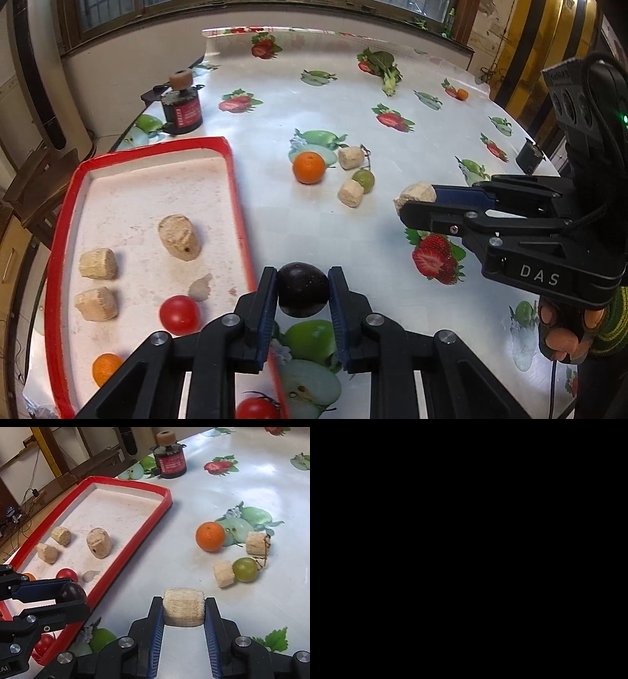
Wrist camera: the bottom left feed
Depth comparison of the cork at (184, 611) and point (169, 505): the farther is point (169, 505).
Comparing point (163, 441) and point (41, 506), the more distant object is point (41, 506).
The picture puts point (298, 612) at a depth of 16 cm.
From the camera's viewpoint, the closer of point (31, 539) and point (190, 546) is point (190, 546).
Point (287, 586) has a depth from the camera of 18 cm.
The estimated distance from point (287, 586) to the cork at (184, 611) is 14 cm.
